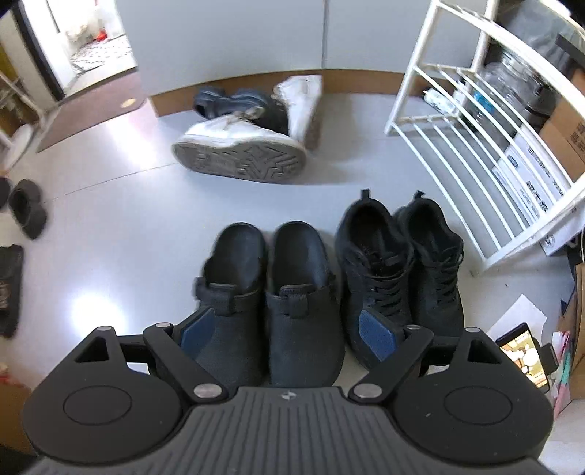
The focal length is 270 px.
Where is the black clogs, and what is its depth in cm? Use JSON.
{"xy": [303, 335], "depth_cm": 35.8}
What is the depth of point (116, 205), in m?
0.55
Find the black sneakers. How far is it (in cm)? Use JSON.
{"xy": [402, 263], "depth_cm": 35.7}
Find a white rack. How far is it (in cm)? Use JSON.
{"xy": [472, 175], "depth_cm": 52.6}
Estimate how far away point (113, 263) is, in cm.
48.9
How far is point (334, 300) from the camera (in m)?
0.39
